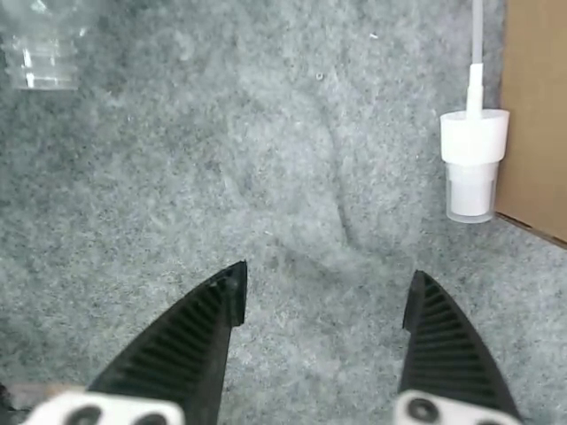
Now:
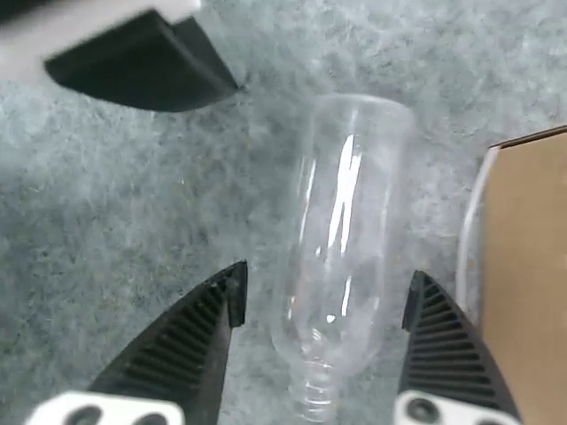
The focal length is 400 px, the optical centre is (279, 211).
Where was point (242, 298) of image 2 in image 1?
on the gripper
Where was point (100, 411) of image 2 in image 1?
on the gripper
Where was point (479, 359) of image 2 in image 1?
on the gripper
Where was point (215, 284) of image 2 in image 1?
on the gripper
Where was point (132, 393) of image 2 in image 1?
on the gripper
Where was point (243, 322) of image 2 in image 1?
on the gripper
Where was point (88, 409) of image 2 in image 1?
on the gripper
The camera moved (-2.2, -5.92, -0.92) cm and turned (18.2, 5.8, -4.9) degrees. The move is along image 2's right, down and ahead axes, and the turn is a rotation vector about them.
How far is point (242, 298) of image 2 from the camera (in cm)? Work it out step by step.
In image 1: it moves with the camera, so can't triangulate
Depth by eye ≈ 12.6 cm
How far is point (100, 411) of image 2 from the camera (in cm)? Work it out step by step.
In image 1: it moves with the camera, so can't triangulate
Depth by eye ≈ 7.0 cm
